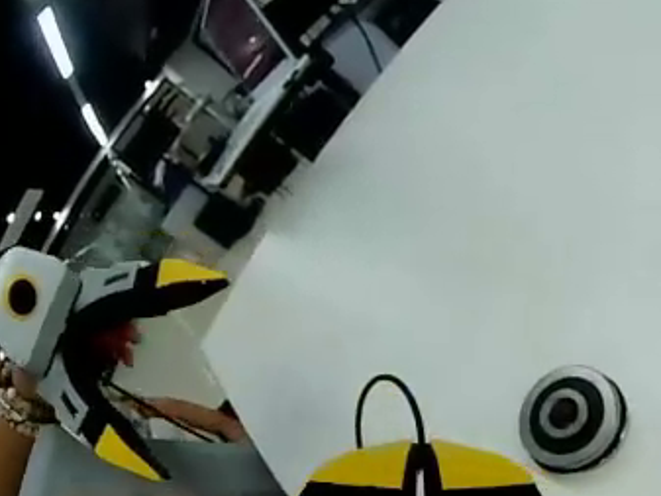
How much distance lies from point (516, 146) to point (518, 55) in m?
0.149

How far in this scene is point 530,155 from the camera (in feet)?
0.831

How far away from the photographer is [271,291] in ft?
1.541

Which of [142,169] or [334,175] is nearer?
[334,175]

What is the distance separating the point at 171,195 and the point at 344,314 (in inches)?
149.45

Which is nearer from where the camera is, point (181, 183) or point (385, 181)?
point (385, 181)

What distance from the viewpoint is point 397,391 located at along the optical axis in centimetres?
23.2

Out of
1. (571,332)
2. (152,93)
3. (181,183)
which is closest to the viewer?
(571,332)

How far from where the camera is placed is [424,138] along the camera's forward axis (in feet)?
1.291

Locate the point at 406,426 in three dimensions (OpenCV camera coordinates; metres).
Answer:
(0.038, 0.098, 0.210)

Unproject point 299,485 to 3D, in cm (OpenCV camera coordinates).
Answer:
(-2.9, 15.9, 24.9)

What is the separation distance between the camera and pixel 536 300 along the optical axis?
0.620 feet

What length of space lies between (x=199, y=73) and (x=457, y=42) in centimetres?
542.9

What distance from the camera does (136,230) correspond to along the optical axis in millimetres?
4979

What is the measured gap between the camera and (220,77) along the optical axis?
515.0 cm

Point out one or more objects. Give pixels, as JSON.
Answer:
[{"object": "thin black rubber ring", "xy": [381, 402]}]

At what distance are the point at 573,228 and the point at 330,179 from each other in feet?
1.217

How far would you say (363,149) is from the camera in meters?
0.505
